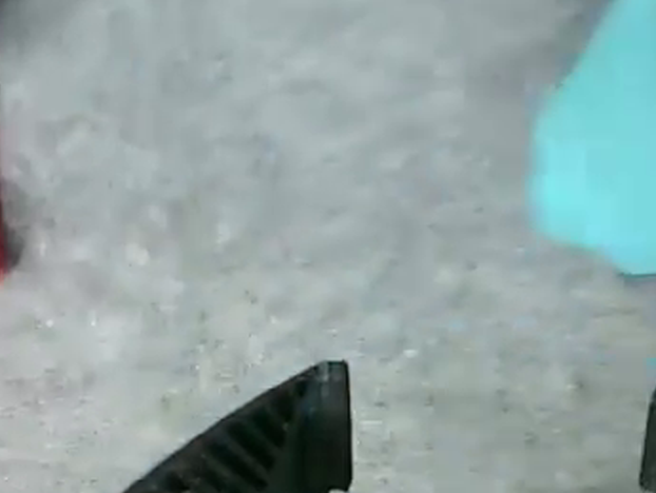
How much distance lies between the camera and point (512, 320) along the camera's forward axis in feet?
0.686

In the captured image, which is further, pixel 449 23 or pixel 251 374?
pixel 251 374

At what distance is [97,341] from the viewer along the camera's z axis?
0.220 meters

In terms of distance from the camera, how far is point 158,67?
193mm

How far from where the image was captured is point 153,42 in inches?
7.53

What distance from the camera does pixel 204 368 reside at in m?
0.220

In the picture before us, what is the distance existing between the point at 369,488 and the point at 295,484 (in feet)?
0.405

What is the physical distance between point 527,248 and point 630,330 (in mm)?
34

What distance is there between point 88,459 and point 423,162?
11.9 centimetres

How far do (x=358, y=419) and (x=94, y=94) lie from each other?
10.2 cm

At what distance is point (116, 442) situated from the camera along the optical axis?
230mm

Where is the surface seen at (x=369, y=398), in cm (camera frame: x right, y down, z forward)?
(1.1, 3.9, 22.1)

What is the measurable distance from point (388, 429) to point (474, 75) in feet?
0.307

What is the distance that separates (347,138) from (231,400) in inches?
2.97

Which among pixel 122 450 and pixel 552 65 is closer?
pixel 552 65

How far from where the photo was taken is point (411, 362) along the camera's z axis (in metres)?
0.216

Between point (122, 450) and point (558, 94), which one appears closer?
point (558, 94)

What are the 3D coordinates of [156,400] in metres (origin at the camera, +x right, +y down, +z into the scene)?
(-0.043, 0.039, 0.225)

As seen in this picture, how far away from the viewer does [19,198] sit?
208 millimetres

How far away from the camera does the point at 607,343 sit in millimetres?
209

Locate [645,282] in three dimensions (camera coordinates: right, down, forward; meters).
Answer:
(0.076, 0.009, 0.202)
